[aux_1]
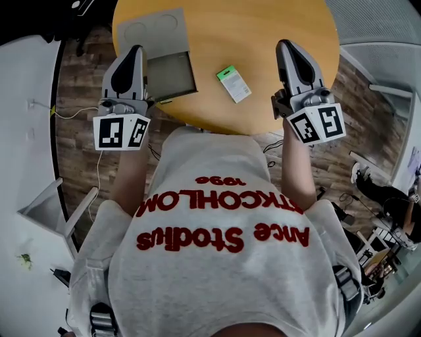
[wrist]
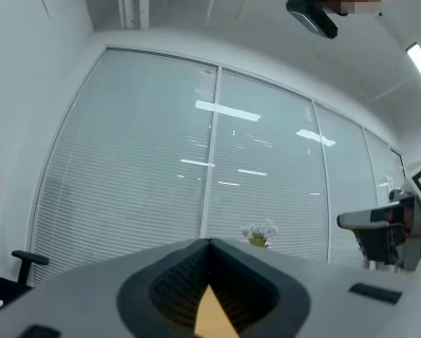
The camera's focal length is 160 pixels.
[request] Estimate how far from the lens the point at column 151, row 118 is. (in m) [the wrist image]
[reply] roughly 0.993 m
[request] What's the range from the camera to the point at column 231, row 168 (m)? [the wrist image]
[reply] roughly 1.042 m
